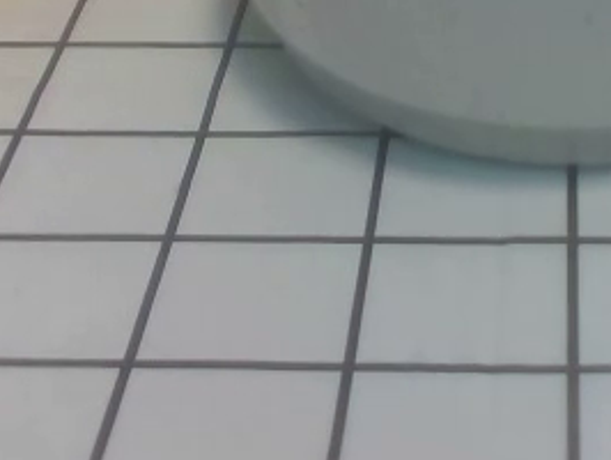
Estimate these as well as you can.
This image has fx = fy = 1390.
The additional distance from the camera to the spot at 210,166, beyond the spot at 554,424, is 0.079 m.
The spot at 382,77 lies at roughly 0.379 m from the camera.
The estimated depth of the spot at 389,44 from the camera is 0.391 m.
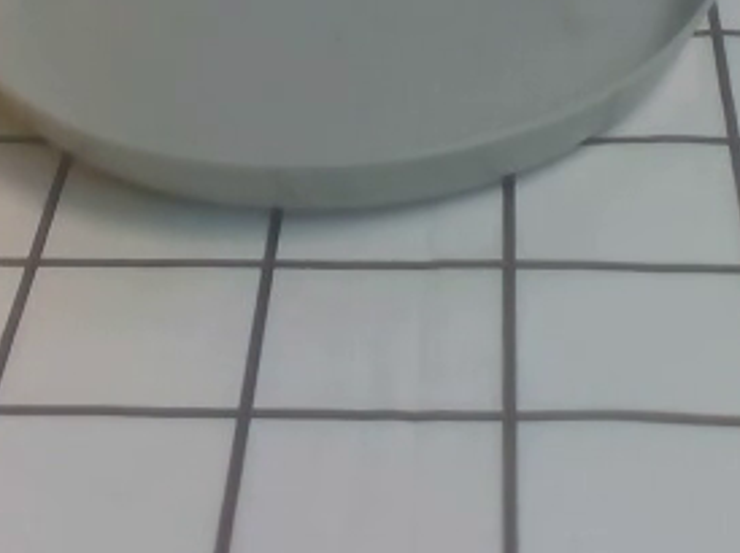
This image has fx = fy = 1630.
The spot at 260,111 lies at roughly 0.367 m from the camera.
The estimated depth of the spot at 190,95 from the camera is 0.378 m.
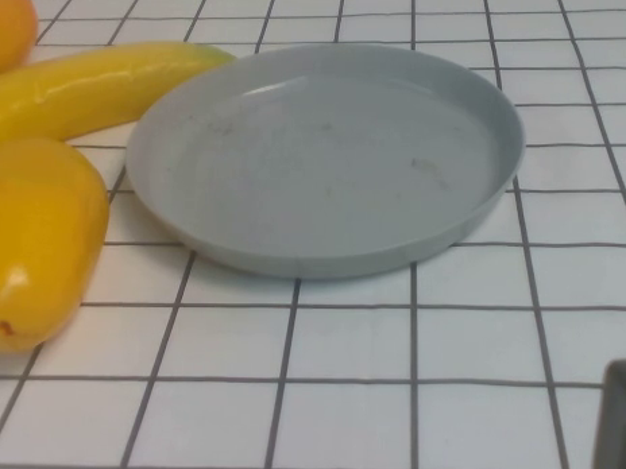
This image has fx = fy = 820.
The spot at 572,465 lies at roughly 0.265 m from the camera.
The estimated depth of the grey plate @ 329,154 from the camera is 0.420 m.
